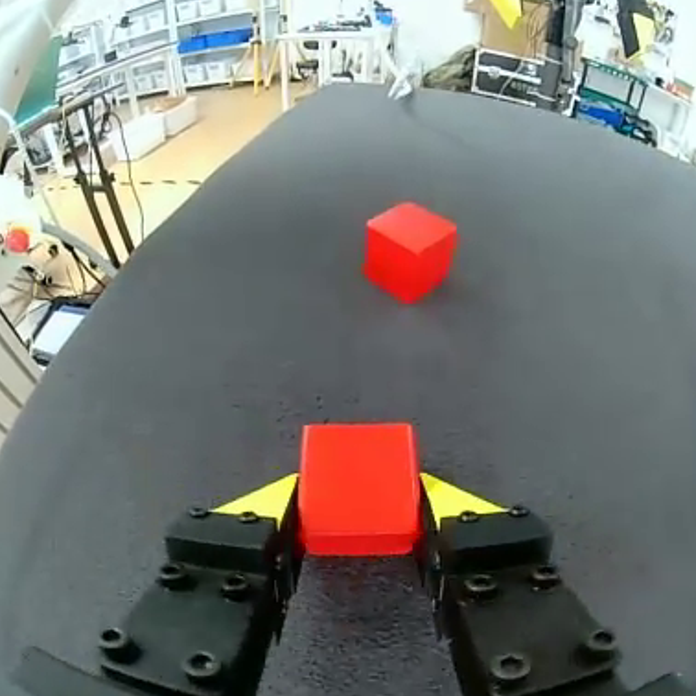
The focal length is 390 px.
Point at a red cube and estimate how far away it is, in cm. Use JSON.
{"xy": [407, 240], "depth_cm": 15.5}
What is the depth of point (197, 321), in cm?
16.1
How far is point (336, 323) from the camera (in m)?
0.162
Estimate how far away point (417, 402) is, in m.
0.137
